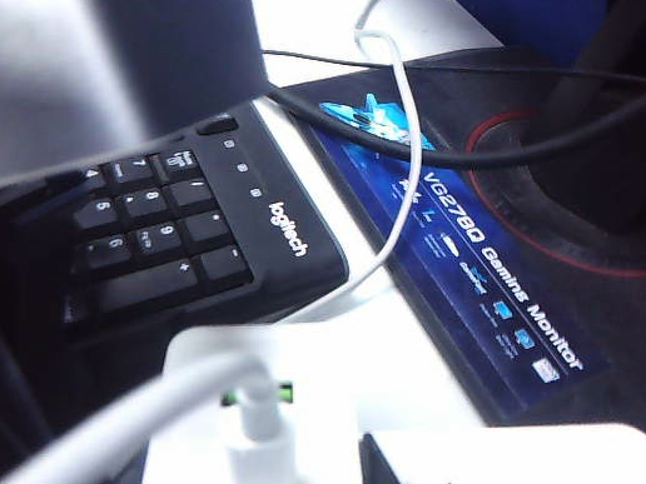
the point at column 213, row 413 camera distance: 10 cm
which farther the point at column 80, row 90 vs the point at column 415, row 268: The point at column 415, row 268
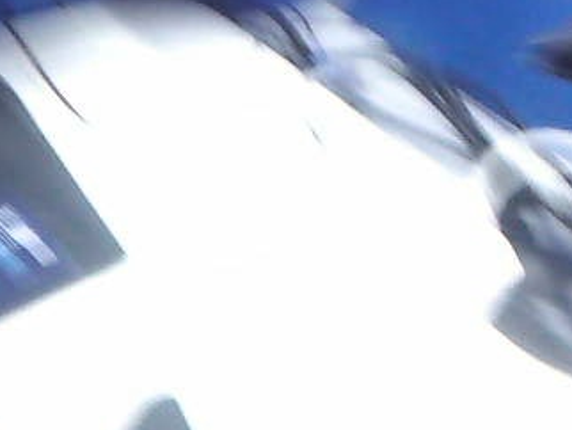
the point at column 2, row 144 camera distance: 40 cm
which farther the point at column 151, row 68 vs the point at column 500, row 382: The point at column 151, row 68
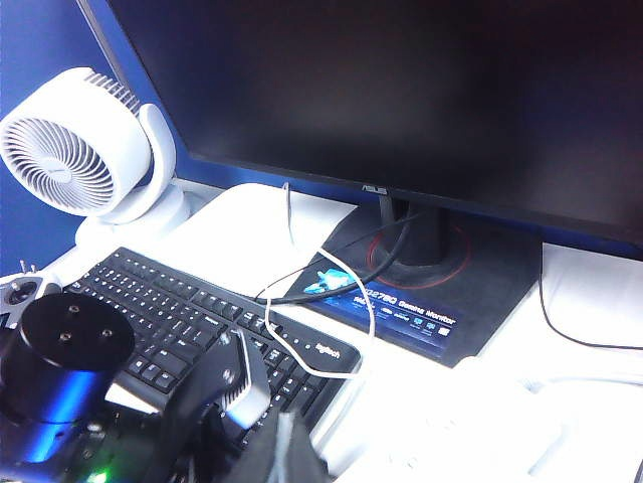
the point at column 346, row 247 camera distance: 60 cm
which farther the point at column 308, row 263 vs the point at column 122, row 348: The point at column 308, row 263
